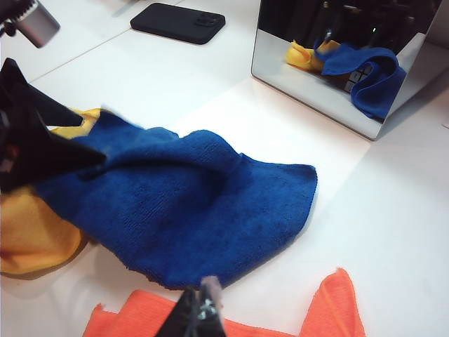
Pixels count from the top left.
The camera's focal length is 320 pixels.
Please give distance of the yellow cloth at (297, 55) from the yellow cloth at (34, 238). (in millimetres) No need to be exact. 349
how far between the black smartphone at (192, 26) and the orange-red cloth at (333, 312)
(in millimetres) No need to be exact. 481
